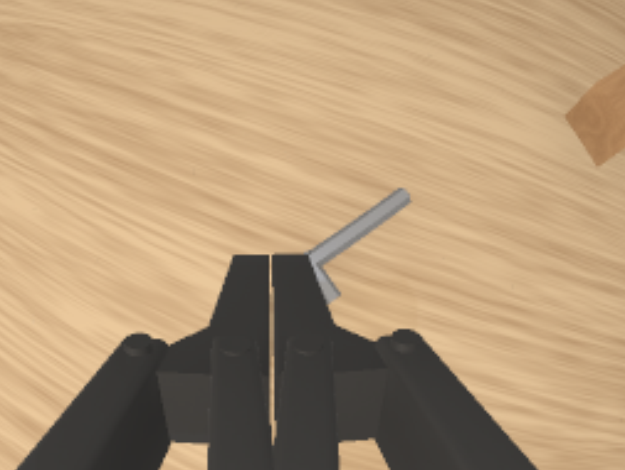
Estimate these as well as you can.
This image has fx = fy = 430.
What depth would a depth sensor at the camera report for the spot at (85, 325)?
Approximately 18.3 centimeters.
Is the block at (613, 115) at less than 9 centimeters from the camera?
No.
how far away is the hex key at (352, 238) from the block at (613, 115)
I'd say 16.0 centimeters.
